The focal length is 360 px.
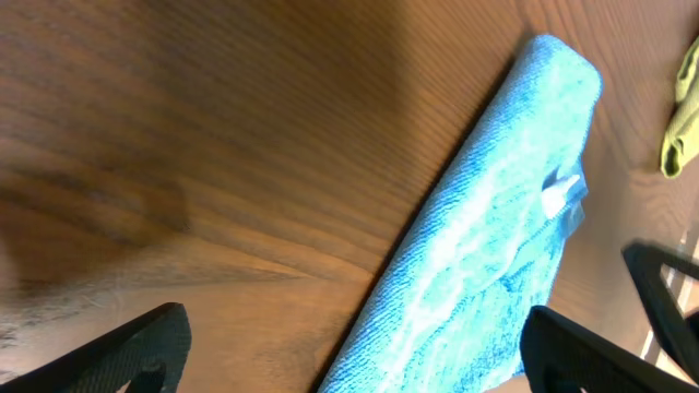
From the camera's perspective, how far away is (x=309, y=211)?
153 millimetres

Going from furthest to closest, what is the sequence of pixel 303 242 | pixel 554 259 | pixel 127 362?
pixel 554 259 > pixel 303 242 > pixel 127 362

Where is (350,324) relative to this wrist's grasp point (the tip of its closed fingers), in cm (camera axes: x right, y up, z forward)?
(0.0, -3.3, 9.0)

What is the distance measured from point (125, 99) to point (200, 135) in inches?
0.93

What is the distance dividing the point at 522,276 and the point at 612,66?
22.2cm

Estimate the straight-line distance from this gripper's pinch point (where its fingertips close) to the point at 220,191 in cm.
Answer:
6.7

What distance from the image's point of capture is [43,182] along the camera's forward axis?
9.6cm

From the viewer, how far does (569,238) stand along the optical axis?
1.169 feet

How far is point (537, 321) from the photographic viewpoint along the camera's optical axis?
87 millimetres

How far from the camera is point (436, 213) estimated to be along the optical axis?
192 millimetres

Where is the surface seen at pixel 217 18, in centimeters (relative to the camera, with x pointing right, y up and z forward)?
(-4.3, 5.8, 11.4)

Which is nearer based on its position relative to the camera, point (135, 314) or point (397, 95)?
point (135, 314)

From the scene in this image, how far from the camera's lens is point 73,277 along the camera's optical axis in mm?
105

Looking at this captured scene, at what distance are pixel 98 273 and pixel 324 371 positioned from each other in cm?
11.8

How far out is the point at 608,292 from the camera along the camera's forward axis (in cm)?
50.6

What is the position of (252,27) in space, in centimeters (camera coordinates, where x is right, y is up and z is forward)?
(-3.4, 5.8, 12.1)

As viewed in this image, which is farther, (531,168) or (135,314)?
(531,168)

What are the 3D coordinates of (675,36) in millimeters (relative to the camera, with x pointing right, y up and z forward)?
(394, 196, 428)

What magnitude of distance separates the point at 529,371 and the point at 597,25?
31.4 centimetres

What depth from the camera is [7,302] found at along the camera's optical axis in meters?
0.097

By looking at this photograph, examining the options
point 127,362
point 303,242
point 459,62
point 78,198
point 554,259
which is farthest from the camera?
point 554,259

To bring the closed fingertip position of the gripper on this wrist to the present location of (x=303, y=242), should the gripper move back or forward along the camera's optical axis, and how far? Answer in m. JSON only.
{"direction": "forward", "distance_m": 0.060}

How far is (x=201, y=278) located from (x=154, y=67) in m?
0.074

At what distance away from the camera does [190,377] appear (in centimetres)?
13.6

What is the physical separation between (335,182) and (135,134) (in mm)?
79

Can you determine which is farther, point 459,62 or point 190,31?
point 459,62

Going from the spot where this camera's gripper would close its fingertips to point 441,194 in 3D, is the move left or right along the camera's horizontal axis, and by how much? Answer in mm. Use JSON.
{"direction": "right", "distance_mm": 51}
